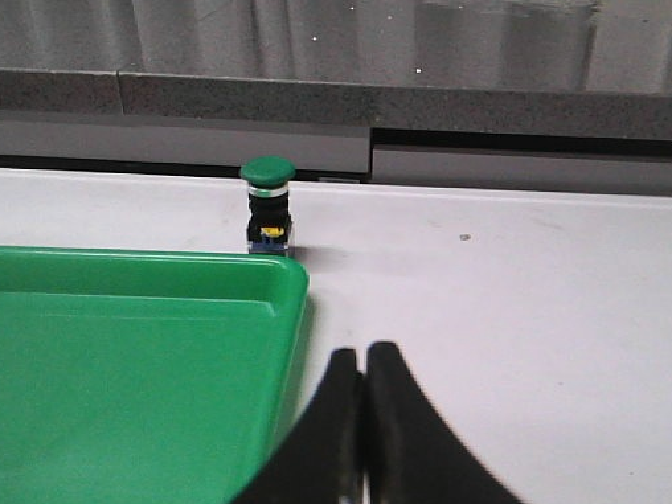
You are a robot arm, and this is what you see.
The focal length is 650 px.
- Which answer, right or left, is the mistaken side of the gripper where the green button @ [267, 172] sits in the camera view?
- right
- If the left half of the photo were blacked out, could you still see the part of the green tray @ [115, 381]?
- no
